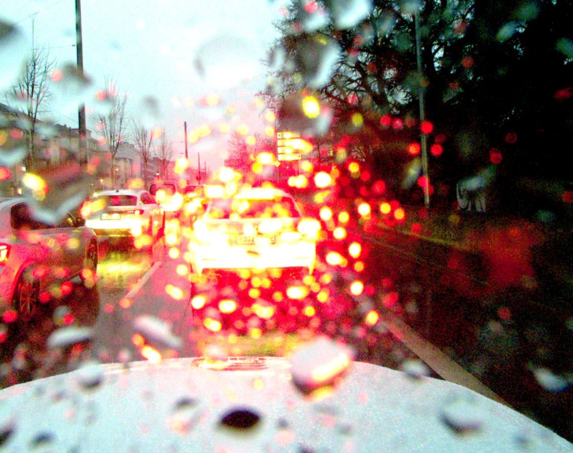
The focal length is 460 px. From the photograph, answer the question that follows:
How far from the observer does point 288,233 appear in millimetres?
6344

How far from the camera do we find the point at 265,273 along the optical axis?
6244 mm

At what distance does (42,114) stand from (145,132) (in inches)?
799

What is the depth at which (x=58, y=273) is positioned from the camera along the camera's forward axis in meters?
5.73

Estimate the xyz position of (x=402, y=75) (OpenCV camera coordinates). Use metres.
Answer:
(3.49, -4.65, 14.59)

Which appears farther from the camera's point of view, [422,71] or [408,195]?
[408,195]

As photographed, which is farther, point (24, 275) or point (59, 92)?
point (59, 92)

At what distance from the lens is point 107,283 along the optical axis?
11.4 metres

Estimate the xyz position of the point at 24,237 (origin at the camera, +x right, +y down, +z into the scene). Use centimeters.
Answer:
(-293, 13, 484)

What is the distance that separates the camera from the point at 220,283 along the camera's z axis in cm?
618

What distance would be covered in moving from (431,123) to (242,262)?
10096 mm

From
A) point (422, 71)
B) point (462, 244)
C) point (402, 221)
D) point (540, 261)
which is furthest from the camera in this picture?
point (422, 71)

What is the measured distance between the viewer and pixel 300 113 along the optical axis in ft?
98.6

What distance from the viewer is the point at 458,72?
11589 mm

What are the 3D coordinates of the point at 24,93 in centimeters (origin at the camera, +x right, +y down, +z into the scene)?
(-772, -382, 1241)

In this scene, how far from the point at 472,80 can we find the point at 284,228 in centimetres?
579

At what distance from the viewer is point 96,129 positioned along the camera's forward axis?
22.4m

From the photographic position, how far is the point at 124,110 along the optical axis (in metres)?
23.4

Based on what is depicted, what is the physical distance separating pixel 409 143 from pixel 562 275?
29.3 feet

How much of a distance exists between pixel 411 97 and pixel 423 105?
120 centimetres

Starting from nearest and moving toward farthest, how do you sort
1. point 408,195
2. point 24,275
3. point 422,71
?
point 24,275 → point 422,71 → point 408,195

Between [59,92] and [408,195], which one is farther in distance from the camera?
[408,195]

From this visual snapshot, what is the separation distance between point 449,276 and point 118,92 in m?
20.7
